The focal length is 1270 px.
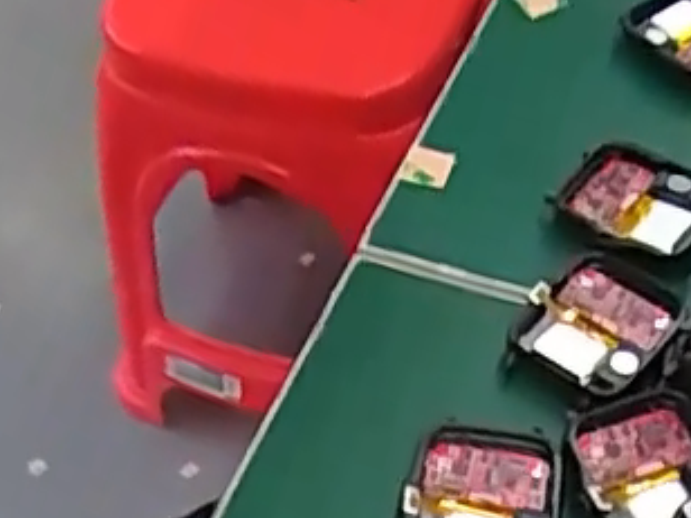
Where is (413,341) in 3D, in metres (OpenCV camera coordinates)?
(0.020, 0.024, 0.368)

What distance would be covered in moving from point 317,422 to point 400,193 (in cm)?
7.6

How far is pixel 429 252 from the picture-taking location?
37.7 centimetres

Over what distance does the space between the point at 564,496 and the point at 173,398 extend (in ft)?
2.870

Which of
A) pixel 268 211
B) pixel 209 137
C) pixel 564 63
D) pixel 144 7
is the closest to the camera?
pixel 564 63

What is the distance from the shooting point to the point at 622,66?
1.404 feet

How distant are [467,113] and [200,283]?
0.982 m

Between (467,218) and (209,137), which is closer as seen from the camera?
(467,218)

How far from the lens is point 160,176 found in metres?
0.989

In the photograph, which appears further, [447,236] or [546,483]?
[447,236]

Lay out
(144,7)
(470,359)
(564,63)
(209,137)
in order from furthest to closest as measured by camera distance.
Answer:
(144,7) > (209,137) > (564,63) > (470,359)

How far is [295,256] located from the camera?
135.5 centimetres

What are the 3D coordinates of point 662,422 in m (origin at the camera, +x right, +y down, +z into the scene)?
(0.081, 0.042, 0.321)

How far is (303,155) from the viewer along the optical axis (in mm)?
889

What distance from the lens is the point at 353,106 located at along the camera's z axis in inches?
34.52

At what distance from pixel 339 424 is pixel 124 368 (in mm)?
844

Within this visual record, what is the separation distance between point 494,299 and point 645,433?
6.4 cm

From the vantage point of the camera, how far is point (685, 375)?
32.1 cm

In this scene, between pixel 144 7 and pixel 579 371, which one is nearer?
pixel 579 371

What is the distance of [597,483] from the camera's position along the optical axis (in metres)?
0.313

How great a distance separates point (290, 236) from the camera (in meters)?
1.335

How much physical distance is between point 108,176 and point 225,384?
0.213m

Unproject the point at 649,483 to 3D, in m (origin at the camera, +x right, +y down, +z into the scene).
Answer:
(0.075, 0.055, 0.310)
